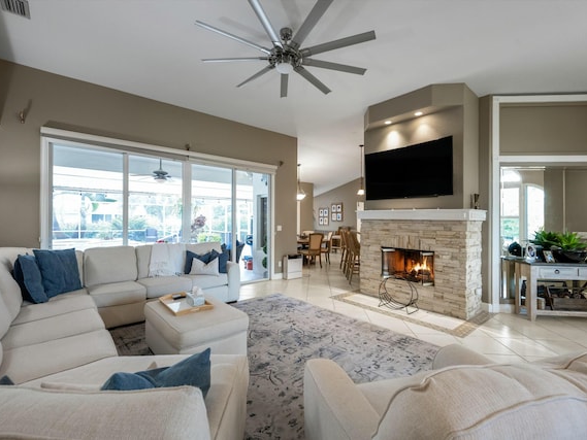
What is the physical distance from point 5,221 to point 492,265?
6702 millimetres

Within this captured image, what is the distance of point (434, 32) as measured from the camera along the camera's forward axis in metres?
2.78

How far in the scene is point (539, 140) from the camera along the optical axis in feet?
13.3

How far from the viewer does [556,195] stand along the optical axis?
4073 millimetres

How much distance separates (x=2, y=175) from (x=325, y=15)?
4293mm

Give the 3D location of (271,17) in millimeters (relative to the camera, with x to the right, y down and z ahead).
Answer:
(-215, -1973, 2579)

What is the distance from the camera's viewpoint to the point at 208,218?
5177 mm

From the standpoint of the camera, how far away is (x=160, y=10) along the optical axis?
2.50 metres

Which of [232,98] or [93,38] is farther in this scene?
[232,98]

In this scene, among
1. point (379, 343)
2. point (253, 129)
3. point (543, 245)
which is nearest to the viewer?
point (379, 343)

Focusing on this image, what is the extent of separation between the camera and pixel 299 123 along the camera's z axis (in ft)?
17.9

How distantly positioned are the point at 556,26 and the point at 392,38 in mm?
1552

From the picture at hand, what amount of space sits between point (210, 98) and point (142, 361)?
4.03 meters

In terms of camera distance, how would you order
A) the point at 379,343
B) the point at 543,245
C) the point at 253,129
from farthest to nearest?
the point at 253,129
the point at 543,245
the point at 379,343

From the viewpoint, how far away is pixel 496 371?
59cm

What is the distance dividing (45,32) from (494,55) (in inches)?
198

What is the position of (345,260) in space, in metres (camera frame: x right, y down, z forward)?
(1.31, 1.03, 6.85)

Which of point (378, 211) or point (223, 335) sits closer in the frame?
point (223, 335)

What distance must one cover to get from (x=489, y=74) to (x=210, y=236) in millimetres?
5049

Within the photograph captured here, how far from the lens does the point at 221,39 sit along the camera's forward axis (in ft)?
9.61

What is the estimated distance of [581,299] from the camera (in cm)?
374

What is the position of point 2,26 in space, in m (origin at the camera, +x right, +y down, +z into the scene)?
(-3.04, -2.03, 2.71)

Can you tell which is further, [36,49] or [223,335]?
[36,49]
